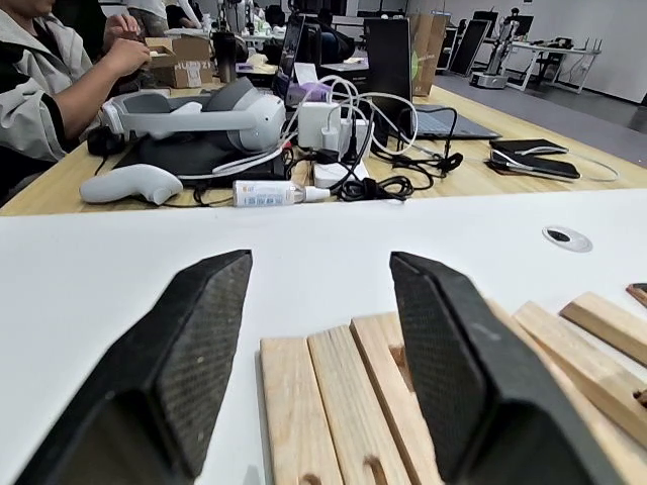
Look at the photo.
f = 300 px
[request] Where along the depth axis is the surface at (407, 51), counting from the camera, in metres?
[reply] It's 0.657 m away.
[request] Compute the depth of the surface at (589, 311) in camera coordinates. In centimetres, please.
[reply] That's 28.1 cm.
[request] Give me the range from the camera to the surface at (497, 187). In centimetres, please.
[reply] That's 55.0 cm.
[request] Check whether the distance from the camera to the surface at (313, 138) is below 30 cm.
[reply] No
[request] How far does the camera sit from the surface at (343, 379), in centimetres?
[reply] Somewhere near 21.3 cm.
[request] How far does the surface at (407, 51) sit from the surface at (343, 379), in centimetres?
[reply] The distance is about 70.2 cm.
